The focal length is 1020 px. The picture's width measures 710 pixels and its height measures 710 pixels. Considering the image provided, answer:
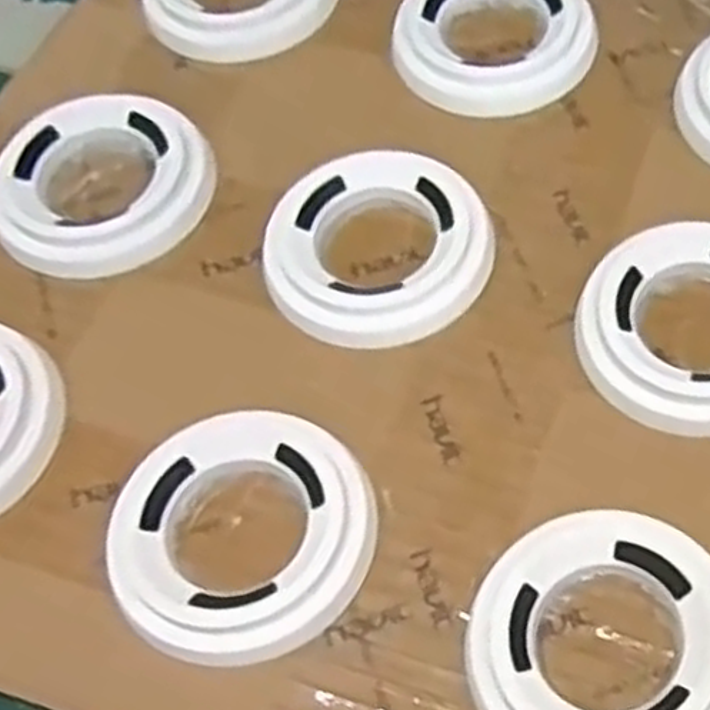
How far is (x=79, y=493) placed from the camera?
1.036 ft

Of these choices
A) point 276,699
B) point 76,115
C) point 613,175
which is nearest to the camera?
point 276,699

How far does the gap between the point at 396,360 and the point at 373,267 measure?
0.122 ft

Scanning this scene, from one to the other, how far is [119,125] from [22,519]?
0.140 m

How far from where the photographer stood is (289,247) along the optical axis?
334 mm

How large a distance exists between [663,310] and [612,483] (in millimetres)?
60

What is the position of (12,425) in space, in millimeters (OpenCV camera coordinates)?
(-96, 21, 319)

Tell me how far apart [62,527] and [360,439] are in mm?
87

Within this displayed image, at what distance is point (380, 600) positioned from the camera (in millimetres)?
278

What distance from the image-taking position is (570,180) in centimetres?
34.3

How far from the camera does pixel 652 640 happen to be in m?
0.258

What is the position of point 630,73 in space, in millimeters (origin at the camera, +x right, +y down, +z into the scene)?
(99, -101, 363)

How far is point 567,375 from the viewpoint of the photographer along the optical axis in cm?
30.4

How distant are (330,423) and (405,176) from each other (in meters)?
0.088

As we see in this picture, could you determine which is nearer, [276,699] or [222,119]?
[276,699]

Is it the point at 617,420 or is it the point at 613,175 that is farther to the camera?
the point at 613,175

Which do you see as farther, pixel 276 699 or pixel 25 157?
pixel 25 157

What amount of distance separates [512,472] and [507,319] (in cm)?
5.2

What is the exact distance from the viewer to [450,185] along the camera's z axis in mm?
334

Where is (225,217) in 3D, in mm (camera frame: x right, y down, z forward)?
(-41, -45, 361)

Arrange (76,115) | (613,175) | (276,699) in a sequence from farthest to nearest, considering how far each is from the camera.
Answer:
(76,115), (613,175), (276,699)

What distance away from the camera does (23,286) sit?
35.7cm

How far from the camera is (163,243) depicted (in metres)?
0.356
